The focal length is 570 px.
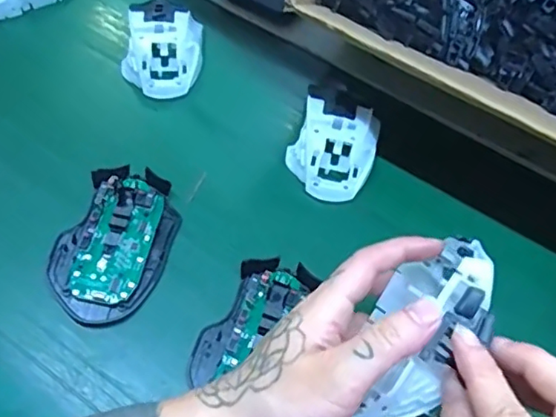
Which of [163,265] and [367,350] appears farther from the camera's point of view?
[163,265]

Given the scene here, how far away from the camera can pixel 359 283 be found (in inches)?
11.67

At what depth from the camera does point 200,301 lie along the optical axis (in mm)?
380

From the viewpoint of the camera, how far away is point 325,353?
0.877 ft

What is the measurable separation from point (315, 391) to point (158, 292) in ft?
0.526

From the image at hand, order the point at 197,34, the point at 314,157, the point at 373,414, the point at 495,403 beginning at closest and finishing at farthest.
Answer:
the point at 495,403
the point at 373,414
the point at 314,157
the point at 197,34

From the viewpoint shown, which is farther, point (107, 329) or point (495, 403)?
point (107, 329)

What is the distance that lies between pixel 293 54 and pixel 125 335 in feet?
1.067

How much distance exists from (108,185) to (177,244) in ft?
0.214

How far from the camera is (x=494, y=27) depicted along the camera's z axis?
1.379 feet

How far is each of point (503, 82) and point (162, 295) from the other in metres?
0.278

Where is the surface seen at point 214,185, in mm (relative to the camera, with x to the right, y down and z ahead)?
(-49, -18, 438)

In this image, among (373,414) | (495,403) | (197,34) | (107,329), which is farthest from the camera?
(197,34)

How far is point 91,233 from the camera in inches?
15.33

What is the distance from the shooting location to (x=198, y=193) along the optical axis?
0.429 meters

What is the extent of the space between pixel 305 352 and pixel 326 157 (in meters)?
0.202

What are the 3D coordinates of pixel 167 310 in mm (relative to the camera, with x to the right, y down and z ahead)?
(-73, 67, 374)

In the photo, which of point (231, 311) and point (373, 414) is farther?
point (231, 311)

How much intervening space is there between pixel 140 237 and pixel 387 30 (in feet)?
0.731

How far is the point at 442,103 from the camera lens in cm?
54.1

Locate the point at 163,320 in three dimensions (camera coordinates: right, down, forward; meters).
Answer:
(-0.075, 0.073, 0.370)

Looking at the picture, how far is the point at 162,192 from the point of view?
0.422 metres

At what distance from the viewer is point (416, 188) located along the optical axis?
0.459 metres
